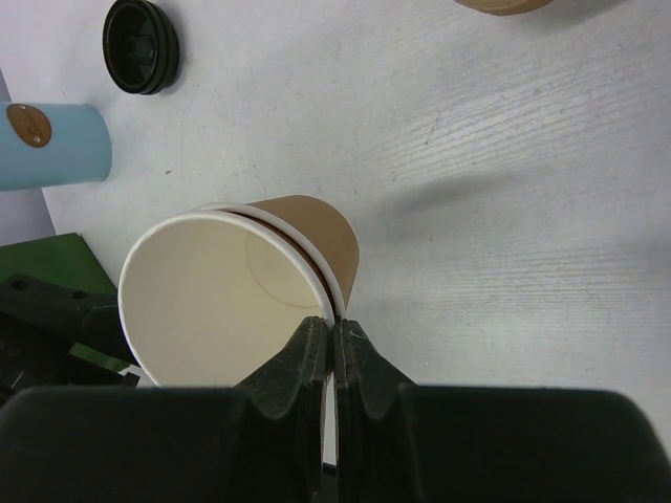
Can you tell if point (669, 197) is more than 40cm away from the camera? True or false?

false

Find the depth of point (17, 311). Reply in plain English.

Seen from the camera, point (17, 311) lies at a depth of 22.5cm.

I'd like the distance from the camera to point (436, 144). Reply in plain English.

In this image, the depth of point (436, 144) is roughly 28.4cm.

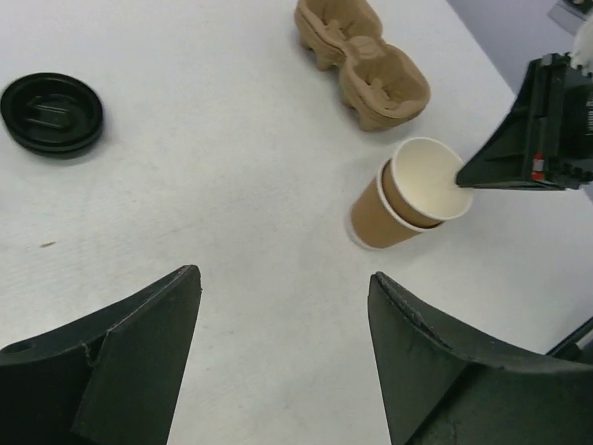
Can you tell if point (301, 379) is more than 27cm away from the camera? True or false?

true

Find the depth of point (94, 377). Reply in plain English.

Seen from the camera, point (94, 377) lies at a depth of 7.4cm.

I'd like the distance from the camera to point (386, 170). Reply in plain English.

In this image, the depth of point (386, 170) is roughly 37.5cm.

